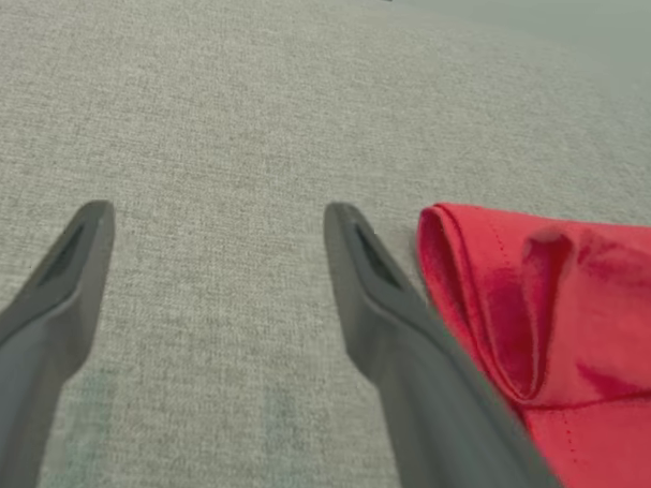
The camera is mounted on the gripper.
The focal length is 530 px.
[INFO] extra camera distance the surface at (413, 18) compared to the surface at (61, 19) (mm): 130
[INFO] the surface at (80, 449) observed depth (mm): 122
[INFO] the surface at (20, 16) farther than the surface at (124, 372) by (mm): 78
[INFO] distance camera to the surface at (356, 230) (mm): 99
